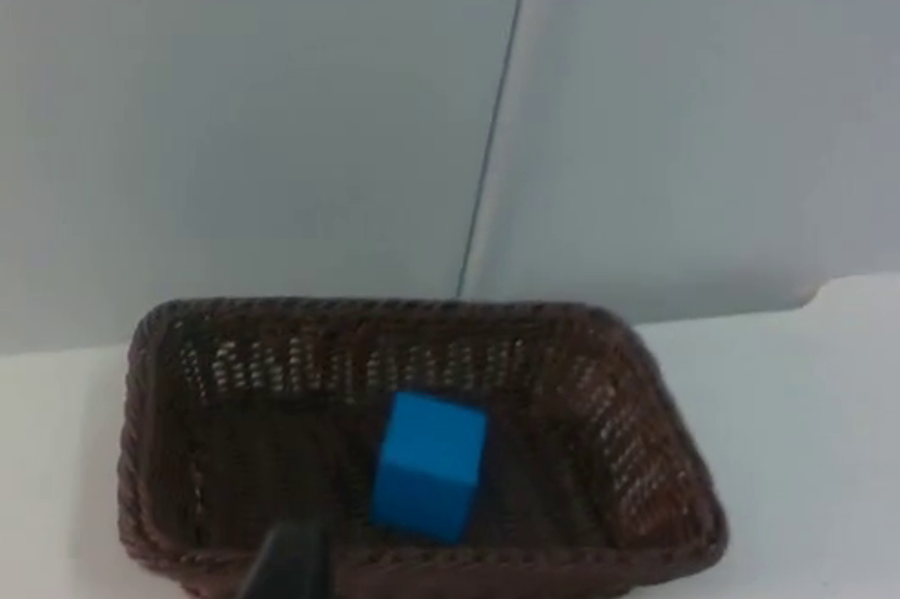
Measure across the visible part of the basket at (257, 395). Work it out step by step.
Physical size ~ 29.4 cm
Opposite edges: (120, 457), (698, 453)
Size in pixels = sqrt((698 - 120)**2 + (457 - 453)**2) = 578 px
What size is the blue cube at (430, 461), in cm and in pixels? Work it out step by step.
Physical size ~ 6.7 cm
Opposite edges: (414, 529), (445, 402)
Size in pixels = sqrt((445 - 414)**2 + (529 - 402)**2) = 131 px
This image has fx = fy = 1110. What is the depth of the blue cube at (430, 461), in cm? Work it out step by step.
Distance from the camera = focal length * physical size / size in pixels = 1110 * 6.7 / 131 = 56.8 cm
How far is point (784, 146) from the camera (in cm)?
73.4
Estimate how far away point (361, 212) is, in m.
0.686
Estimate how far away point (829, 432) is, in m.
0.699
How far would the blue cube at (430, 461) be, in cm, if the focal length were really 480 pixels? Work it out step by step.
Distance from the camera = focal length * physical size / size in pixels = 480 * 6.7 / 131 = 24.5 cm
